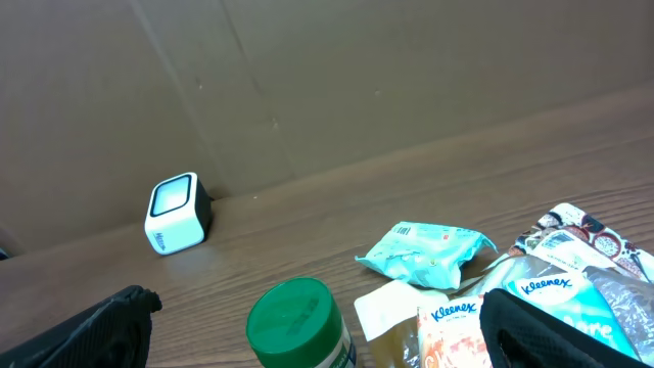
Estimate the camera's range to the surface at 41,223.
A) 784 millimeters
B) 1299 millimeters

A

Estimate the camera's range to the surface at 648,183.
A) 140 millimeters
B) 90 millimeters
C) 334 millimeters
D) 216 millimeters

C

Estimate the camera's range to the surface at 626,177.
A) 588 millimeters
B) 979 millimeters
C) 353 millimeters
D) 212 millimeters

C

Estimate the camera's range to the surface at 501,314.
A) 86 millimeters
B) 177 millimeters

A

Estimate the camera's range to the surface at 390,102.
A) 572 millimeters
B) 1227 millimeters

A

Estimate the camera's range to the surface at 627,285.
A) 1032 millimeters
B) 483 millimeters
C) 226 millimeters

C

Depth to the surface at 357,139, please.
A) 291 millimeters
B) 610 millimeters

B

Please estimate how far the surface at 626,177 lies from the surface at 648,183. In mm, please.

20 millimeters

